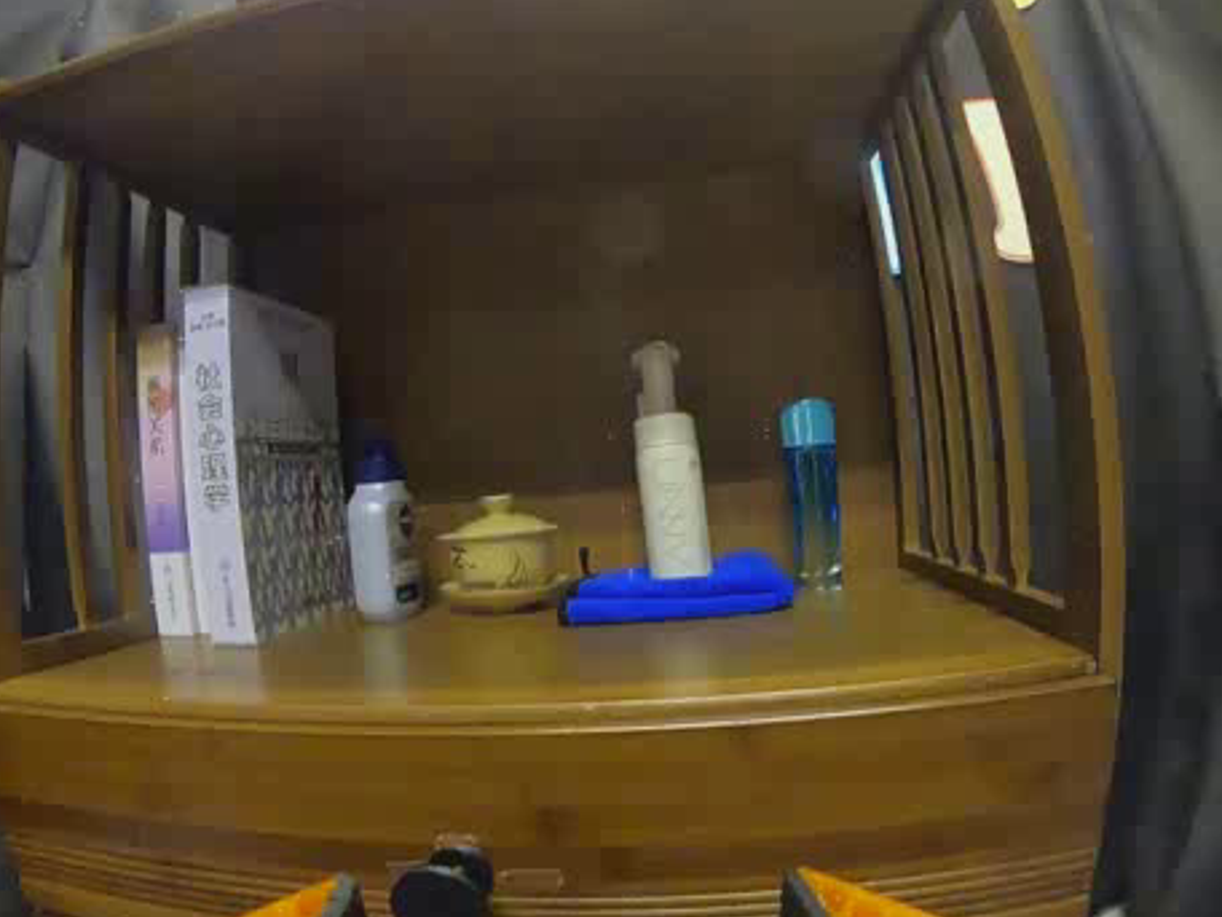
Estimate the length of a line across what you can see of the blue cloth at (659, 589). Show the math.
Actual span: about 13.1 cm
Edges: (567, 598), (788, 578)
Apparent span = sqrt((788 - 567)^2 + (598 - 578)^2) = 222 px
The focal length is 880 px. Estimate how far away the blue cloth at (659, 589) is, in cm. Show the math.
Distance from the camera = focal length * actual span / apparent span = 880 * 13.1 / 222 = 51.9 cm
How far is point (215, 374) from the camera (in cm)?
49.8
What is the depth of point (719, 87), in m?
0.477
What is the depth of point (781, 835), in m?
0.315
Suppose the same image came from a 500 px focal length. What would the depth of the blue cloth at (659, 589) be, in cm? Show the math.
Distance from the camera = focal length * actual span / apparent span = 500 * 13.1 / 222 = 29.5 cm
